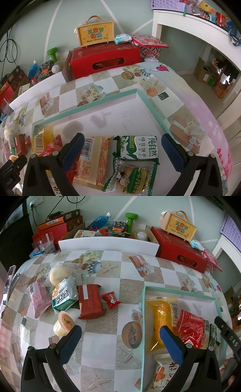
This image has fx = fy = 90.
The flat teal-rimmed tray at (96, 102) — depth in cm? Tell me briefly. Looks like 20.1 centimetres.
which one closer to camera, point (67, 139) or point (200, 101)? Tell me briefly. Closer: point (67, 139)
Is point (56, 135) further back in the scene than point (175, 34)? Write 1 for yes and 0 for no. 0
